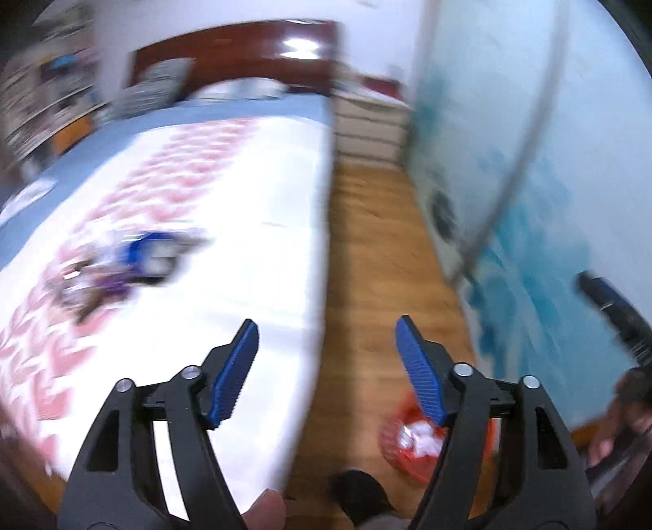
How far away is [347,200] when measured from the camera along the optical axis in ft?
4.540

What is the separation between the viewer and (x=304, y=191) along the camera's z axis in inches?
20.53

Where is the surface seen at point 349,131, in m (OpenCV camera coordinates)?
(0.160, -0.885, 1.532)

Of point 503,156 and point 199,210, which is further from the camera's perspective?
point 503,156

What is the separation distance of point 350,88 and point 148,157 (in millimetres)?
1339

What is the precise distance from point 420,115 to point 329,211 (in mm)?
1015

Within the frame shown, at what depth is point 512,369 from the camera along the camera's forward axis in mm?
567

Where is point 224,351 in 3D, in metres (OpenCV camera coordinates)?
(-0.040, 0.035, 0.088)

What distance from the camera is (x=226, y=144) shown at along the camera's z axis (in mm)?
688

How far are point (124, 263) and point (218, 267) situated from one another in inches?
6.00

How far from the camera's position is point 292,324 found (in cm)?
27.5

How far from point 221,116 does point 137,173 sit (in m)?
0.589

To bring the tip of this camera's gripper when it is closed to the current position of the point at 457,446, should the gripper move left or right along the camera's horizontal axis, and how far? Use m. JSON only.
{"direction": "right", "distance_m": 0.034}

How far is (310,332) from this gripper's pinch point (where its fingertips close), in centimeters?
14.7

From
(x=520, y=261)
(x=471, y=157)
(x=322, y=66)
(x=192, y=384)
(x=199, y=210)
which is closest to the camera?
(x=192, y=384)

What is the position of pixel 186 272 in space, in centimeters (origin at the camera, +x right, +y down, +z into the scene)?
(-19.7, 1.5, 31.5)

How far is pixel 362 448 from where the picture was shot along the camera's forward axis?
22.27 inches

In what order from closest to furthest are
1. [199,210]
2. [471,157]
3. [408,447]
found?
[199,210]
[408,447]
[471,157]

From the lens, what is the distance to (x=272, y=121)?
2.685 feet

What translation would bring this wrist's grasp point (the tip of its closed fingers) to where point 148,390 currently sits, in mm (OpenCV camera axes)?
(-64, 12, -66)

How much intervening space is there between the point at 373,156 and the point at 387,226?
2.298 feet

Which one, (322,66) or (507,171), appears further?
(322,66)

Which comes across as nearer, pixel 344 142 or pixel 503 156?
pixel 503 156

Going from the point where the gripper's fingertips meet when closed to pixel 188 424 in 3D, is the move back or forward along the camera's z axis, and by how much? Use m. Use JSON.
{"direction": "back", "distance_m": 0.079}

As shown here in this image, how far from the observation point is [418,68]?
4.704 ft

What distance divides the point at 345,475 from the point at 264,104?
1.601 meters

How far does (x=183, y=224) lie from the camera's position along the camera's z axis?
409mm
